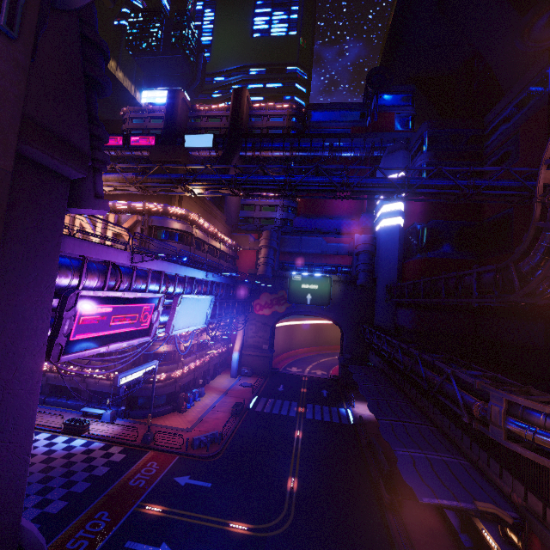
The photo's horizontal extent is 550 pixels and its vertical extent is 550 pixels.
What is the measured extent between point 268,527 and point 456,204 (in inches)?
1627

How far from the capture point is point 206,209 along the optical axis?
4072 cm

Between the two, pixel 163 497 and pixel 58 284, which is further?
pixel 163 497

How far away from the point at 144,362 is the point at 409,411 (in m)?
26.3

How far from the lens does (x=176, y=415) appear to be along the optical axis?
30.5 metres

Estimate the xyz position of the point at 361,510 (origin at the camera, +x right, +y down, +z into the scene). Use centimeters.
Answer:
(595, 1626, 1895)

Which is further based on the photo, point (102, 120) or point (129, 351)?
point (102, 120)

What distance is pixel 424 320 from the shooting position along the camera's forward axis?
3634 cm

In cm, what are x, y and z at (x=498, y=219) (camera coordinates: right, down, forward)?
(2747, -683, 3388)

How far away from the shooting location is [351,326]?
47.4 m

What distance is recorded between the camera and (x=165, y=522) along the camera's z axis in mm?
16688

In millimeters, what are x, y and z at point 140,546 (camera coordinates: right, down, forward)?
(-7347, 14859, 15023)

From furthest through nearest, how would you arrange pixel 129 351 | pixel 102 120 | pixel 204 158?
pixel 102 120 → pixel 204 158 → pixel 129 351

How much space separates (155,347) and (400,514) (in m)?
25.4

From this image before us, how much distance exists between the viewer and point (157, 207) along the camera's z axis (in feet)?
98.7

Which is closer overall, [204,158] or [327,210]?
[327,210]

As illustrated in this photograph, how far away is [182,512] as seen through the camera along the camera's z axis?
57.6ft

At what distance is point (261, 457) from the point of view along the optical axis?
24.2m

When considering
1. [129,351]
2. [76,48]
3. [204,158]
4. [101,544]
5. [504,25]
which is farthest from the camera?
[204,158]

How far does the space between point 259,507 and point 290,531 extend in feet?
8.48

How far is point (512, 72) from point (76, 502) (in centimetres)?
7725

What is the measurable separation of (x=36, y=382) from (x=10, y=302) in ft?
9.71

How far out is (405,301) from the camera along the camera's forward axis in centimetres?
3844
